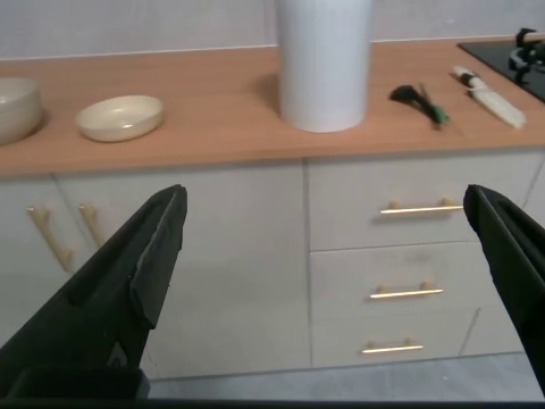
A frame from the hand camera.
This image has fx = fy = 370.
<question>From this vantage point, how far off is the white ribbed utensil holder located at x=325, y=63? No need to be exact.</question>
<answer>19 inches</answer>
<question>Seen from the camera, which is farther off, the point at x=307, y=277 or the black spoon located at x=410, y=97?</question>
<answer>the point at x=307, y=277</answer>
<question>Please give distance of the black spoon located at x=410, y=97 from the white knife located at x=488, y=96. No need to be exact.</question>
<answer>5 inches</answer>
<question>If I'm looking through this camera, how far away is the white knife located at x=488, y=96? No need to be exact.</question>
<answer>24 inches</answer>
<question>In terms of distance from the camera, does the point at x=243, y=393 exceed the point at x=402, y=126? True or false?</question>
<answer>true</answer>
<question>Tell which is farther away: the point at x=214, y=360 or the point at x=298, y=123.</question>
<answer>the point at x=214, y=360</answer>
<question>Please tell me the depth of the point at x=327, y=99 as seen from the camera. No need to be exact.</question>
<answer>20 inches</answer>
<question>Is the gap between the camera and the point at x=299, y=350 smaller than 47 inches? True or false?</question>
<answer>true</answer>
